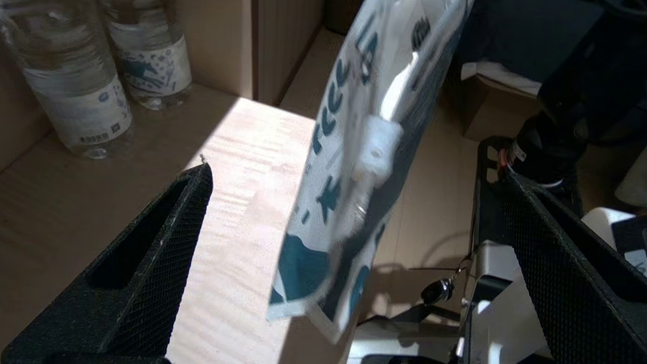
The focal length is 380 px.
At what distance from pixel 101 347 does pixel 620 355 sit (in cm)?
9.7

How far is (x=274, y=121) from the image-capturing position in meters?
0.455

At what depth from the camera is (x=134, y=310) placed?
74mm

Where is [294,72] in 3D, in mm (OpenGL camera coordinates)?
(-131, 503, -1772)

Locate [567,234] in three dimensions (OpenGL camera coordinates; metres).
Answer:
(0.063, -0.014, -0.098)

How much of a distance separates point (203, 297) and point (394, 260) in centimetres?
101.0

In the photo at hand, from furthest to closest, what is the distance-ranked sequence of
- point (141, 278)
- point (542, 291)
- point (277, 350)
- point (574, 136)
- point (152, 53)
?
1. point (574, 136)
2. point (152, 53)
3. point (277, 350)
4. point (542, 291)
5. point (141, 278)

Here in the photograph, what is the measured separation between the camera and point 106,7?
1.154 ft

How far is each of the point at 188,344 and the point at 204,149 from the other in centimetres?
20.5

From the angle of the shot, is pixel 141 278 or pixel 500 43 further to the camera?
pixel 500 43

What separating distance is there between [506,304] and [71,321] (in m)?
0.386

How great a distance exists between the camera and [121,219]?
348mm

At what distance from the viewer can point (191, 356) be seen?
28.2 cm

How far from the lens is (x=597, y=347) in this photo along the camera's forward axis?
0.259ft

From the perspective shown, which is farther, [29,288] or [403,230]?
[403,230]

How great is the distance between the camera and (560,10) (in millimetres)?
1302

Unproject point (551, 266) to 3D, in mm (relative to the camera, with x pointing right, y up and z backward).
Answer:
(58, -22, -96)

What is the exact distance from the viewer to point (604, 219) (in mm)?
253

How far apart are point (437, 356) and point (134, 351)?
2.860 ft

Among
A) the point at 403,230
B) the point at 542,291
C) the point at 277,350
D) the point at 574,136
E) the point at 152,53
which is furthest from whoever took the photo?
the point at 403,230

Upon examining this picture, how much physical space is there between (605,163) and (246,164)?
64.88 inches

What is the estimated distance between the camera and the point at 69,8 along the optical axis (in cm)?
29.4

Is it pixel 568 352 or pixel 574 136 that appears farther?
pixel 574 136
